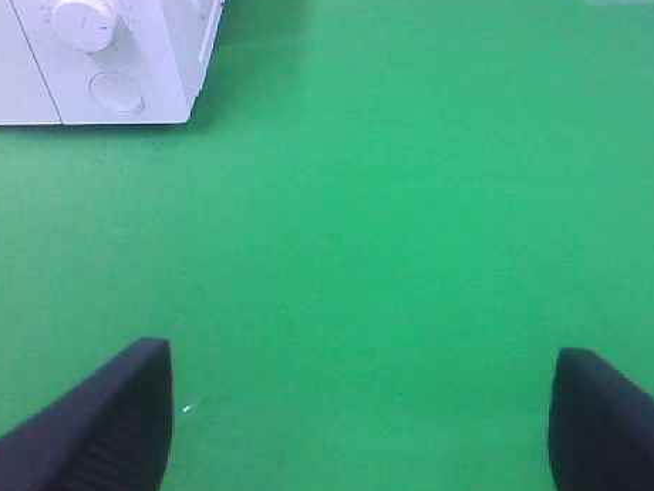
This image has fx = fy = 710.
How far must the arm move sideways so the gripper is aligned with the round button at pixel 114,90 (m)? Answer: 0.167 meters left to line up with the round button at pixel 114,90.
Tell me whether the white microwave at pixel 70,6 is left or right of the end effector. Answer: From what I can see, left.
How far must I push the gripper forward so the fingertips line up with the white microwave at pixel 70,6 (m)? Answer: Approx. 0.348 meters.
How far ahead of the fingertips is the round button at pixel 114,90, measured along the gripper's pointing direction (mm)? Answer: About 391 millimeters along the axis.
